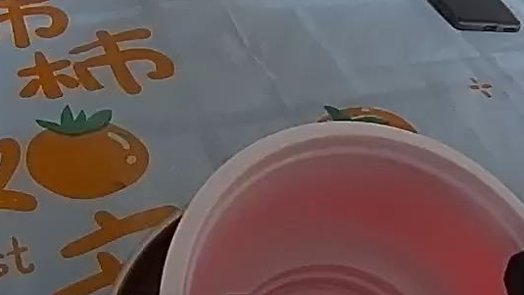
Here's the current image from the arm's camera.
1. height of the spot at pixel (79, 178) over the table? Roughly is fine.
approximately 0 millimeters
